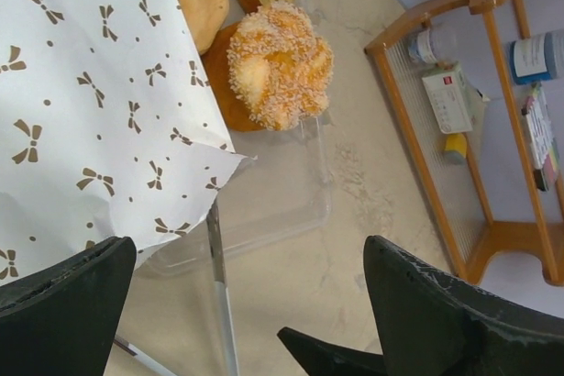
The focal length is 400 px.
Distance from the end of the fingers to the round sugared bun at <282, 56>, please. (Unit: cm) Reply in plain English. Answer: The distance separating the round sugared bun at <282, 56> from the fingertips is 25.3 cm.
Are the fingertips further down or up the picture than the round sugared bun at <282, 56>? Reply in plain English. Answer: The fingertips are further down in the picture.
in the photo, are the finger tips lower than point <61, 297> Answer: No.
